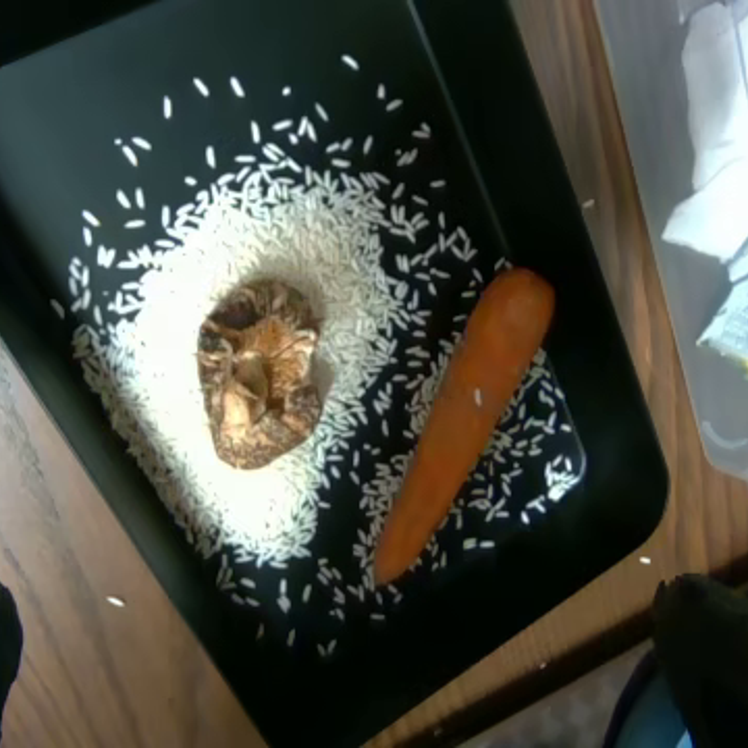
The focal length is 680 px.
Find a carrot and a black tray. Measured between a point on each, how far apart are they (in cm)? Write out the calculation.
Carrot: at (516, 304), depth: about 25.1 cm
Black tray: at (443, 44), depth: about 24.5 cm
Difference in the image plane: about 9.8 cm
Depth difference = 25.1 - 24.5 = 0.6 cm
Straight-line distance = sqrt(difference in the image plane^2 + depth difference^2) = sqrt(9.8^2 + 0.6^2) = 9.8 cm
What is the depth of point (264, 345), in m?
0.230
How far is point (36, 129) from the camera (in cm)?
21.4
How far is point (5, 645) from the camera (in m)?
0.092
